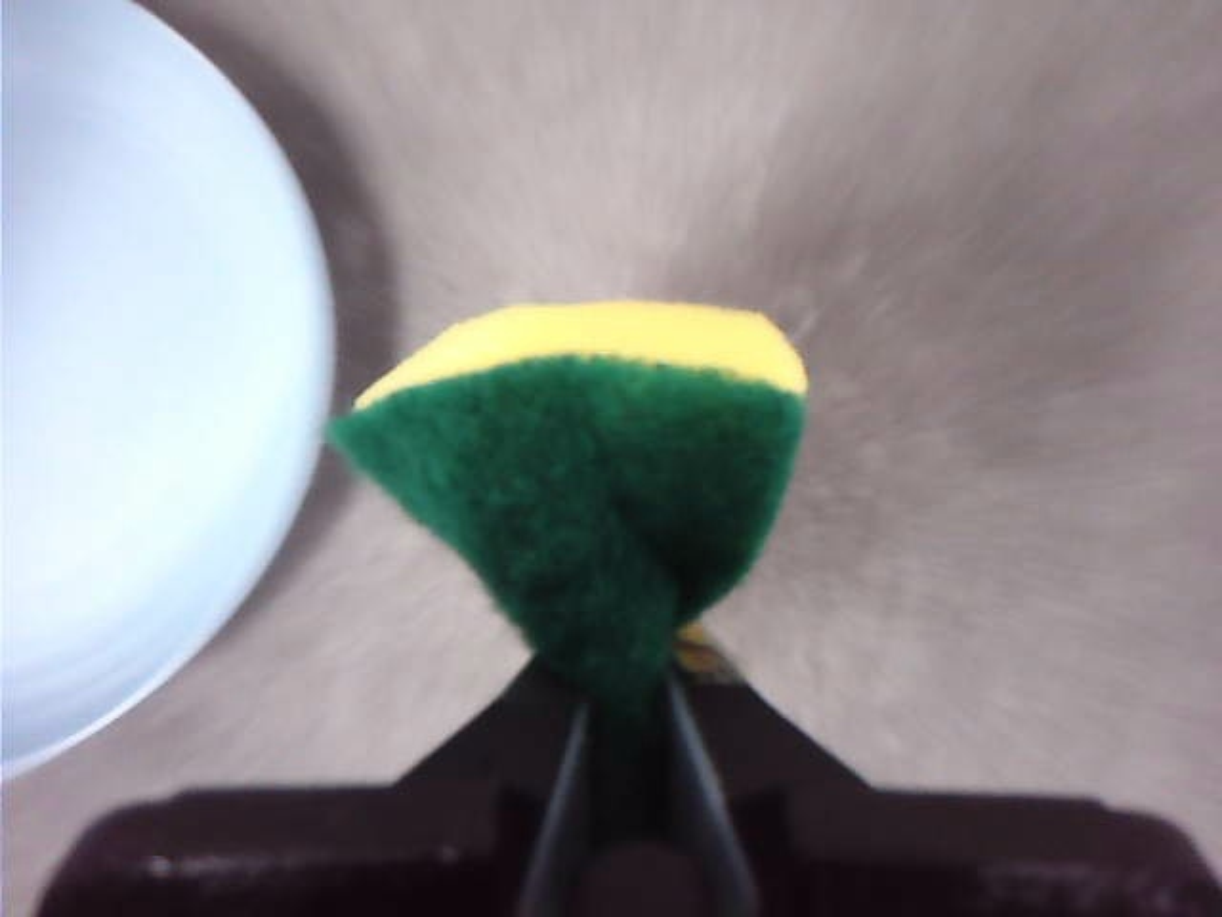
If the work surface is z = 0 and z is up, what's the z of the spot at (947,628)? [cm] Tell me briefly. Measured up from the work surface, the spot at (947,628) is at 0.0 centimetres.
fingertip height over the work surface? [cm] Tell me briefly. The tool tip's height over the work surface is 8.9 centimetres.
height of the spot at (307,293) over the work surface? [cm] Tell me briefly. The spot at (307,293) is 2.2 centimetres above the work surface.
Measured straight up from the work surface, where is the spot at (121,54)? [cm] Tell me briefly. Relative to the work surface, the height of the spot at (121,54) is 1.7 centimetres.
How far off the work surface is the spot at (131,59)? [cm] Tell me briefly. Relative to the work surface, the height of the spot at (131,59) is 1.8 centimetres.
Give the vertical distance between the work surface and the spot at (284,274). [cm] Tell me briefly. Measured up from the work surface, the spot at (284,274) is at 1.7 centimetres.
